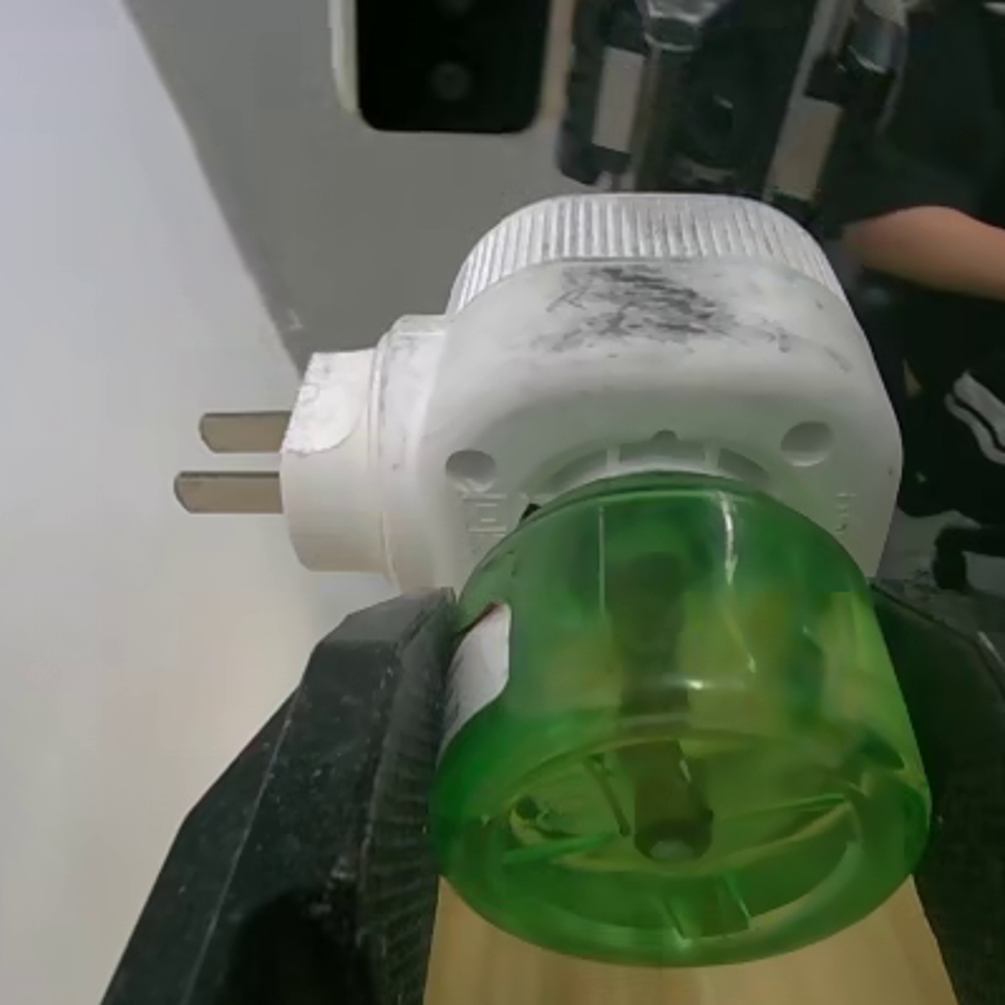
* **the green bottle at pixel (x=678, y=779) width, estimated (centimeters):** 3.7
* **distance camera to the green bottle at pixel (x=678, y=779) (centimeters):** 7.5
